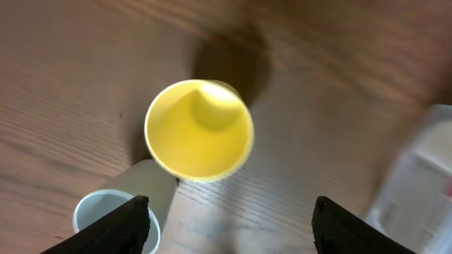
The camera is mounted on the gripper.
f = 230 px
Operator: In the photo, do the fingertips sit to the right or to the left of the yellow cup at 200,130?
1. right 2. left
Robot: 1.
Operator: Looking at the picture, are the fingertips to the right or to the left of the white cup at 145,180?
1. left 2. right
Robot: 2.
